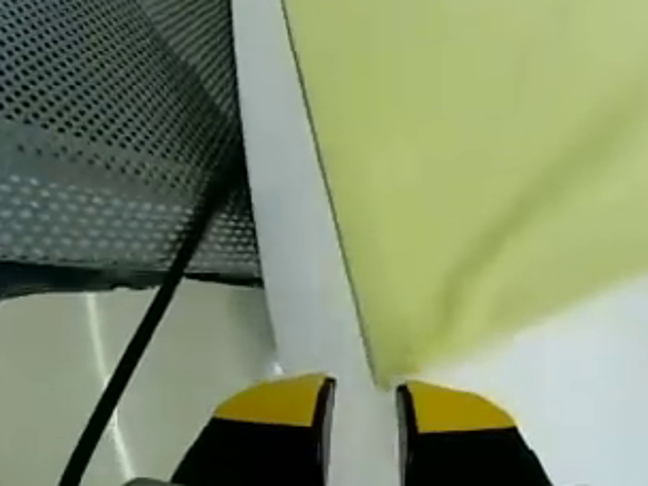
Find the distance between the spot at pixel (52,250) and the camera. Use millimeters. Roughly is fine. ~93 mm
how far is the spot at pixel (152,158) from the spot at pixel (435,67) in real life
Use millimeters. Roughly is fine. ~99 mm
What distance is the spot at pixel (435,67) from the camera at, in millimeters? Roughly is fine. ~140 mm
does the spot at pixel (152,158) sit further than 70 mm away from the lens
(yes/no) yes
